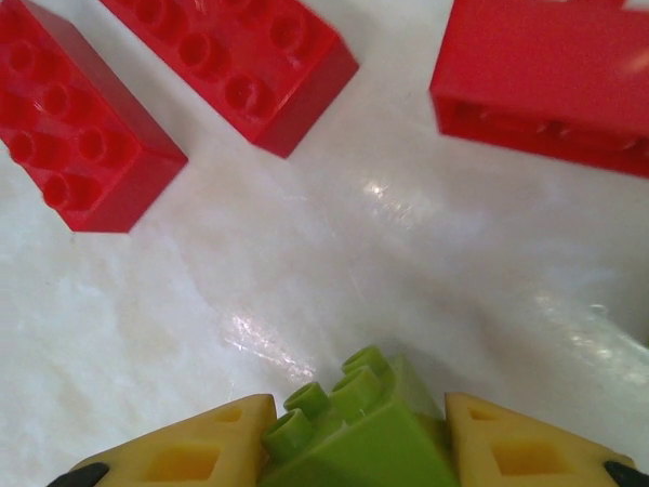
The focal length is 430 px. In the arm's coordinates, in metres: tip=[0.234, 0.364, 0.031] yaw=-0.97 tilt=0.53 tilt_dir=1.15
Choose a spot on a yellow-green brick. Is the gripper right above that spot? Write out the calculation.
Yellow-green brick: at (362, 448)
Spot straight below the gripper: (349, 418)
Error right in the picture ≈ 0.008 m
Error up in the picture ≈ 0.002 m
Picture right, in the arm's axes = (cos(yaw), sin(yaw)) = (cos(-0.97), sin(-0.97)) = (0.565, -0.825)
Picture up, in the arm's axes = (-sin(yaw), cos(yaw)) = (0.825, 0.565)
Move = error right × picture right + error up × picture up = 0.008 × (0.565, -0.825) + 0.002 × (0.825, 0.565) = (0.006, -0.005) m
New position = tip + move = (0.234, 0.364) + (0.006, -0.005) = (0.240, 0.359) m
Length of the move = √(0.006² + (-0.005)²) = 0.008 m
Lined up (within 0.02 m)? 0.008 < 0.02, so yes
